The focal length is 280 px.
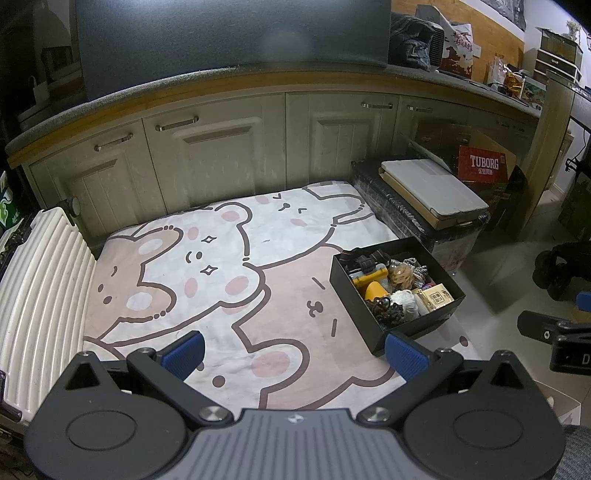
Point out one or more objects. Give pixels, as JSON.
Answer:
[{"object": "white ribbed suitcase", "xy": [41, 288]}, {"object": "bear-print blanket", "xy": [222, 266]}, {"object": "black open box", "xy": [373, 320]}]

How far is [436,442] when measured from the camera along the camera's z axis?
4.4 cm
